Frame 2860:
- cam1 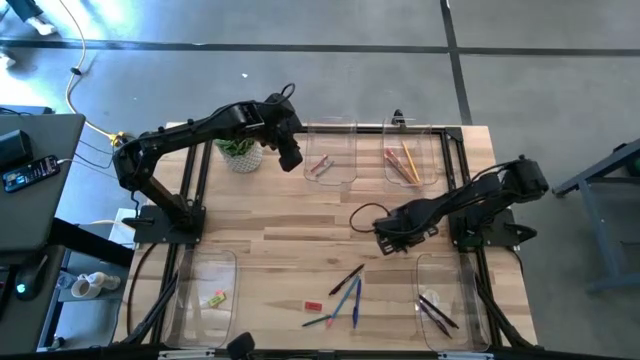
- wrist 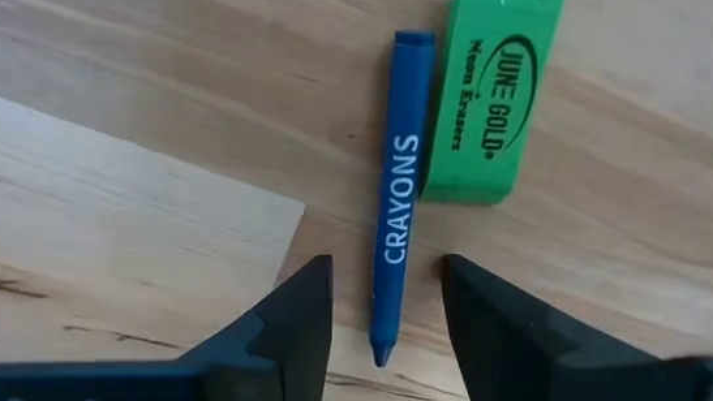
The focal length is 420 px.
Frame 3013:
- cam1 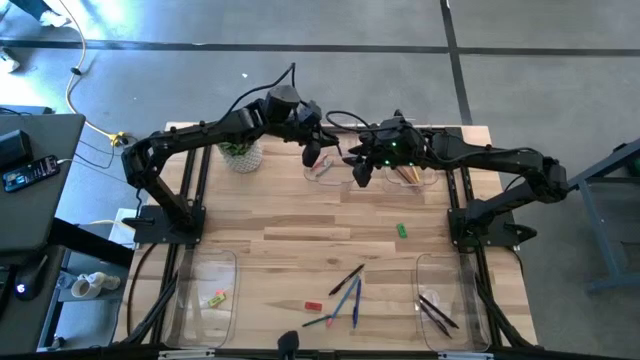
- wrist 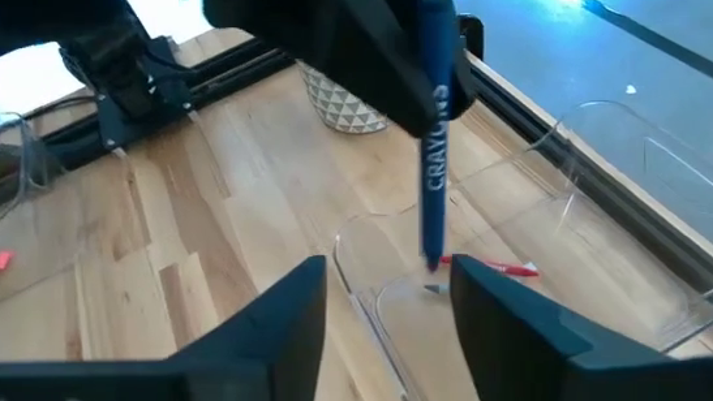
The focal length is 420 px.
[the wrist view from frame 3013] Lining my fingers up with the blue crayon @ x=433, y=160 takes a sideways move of 15 millimeters right.
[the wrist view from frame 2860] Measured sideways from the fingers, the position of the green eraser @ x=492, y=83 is 16 millimeters right.
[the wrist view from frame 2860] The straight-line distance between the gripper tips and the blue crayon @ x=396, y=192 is 26 millimeters.
